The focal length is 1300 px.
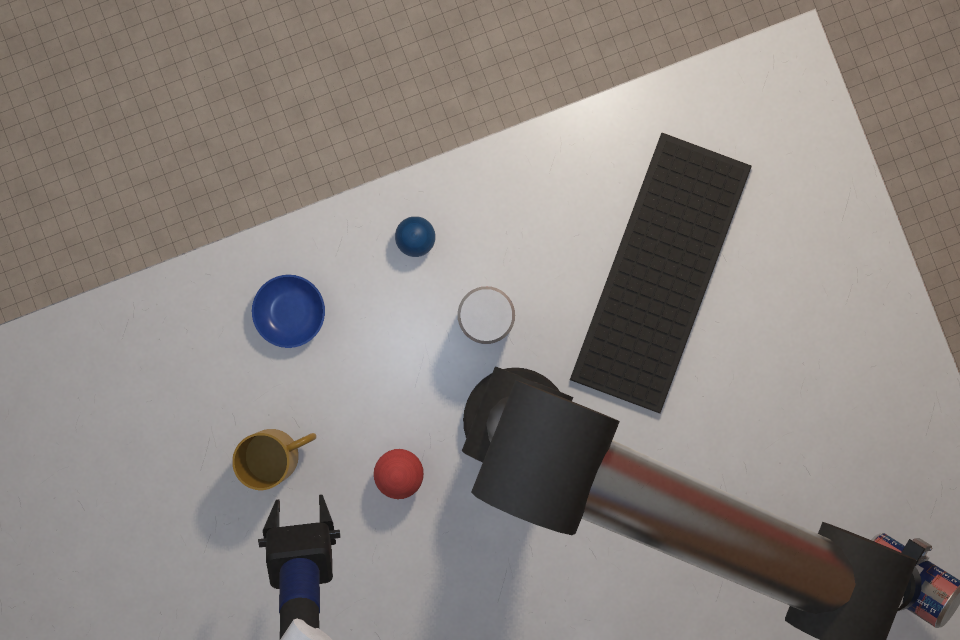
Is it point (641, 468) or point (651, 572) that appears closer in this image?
point (641, 468)

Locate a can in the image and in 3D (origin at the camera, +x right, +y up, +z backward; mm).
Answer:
[486,315], at (8, 6, -1664)

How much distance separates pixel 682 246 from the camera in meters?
1.758

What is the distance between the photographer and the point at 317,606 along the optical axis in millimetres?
1448

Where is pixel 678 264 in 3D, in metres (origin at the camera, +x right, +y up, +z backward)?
(0.268, 0.075, -1.761)

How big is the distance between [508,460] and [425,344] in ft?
1.896

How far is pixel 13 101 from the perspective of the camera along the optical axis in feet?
8.929

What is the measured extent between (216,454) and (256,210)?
1.037 meters

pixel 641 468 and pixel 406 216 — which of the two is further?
pixel 406 216

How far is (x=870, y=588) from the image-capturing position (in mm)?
1388

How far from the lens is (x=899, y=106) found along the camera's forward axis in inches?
107.05

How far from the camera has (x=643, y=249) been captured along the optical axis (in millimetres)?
1758

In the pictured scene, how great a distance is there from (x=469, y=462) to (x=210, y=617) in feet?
1.341

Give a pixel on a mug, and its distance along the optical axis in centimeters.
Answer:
[267, 458], 176.7 centimeters

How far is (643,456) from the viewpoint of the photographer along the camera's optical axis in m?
1.290

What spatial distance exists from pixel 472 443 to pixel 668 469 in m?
0.395

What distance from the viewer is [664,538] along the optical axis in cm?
128.7

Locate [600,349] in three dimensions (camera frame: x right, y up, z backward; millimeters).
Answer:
(162, -40, -1756)
